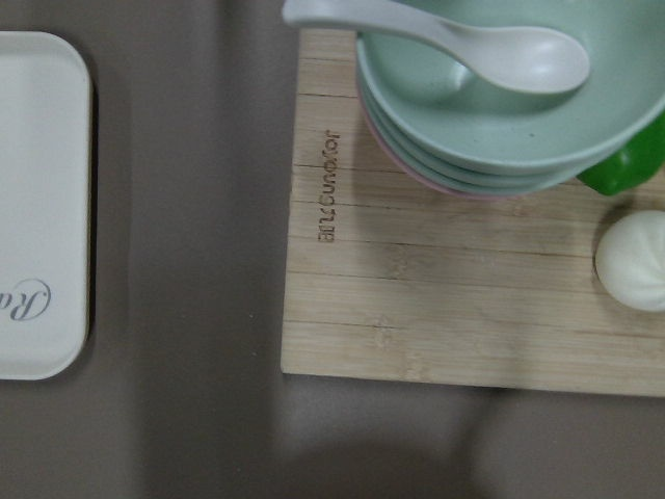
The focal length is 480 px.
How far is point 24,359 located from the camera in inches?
12.04

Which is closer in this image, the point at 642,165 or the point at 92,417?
the point at 642,165

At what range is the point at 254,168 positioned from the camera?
0.306 meters

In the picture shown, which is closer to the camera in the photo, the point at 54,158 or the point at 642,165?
the point at 642,165

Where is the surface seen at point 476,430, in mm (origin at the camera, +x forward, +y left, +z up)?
(308, -91, -117)

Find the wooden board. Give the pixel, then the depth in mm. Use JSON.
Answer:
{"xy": [436, 282], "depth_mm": 296}

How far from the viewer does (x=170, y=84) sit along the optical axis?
305 millimetres

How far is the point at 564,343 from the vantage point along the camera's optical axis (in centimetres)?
29.6

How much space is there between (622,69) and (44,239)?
33.2cm

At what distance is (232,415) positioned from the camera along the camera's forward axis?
308mm

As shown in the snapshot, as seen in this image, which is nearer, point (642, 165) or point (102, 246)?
point (642, 165)

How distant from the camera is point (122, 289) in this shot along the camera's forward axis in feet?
1.005

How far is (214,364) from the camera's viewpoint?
1.010 feet

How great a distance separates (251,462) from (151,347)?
98 mm

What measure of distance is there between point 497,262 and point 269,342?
15.1 cm

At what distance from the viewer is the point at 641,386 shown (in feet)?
0.965

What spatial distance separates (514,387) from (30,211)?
324mm

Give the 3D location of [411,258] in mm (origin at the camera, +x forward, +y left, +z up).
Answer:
(295, -48, -6)
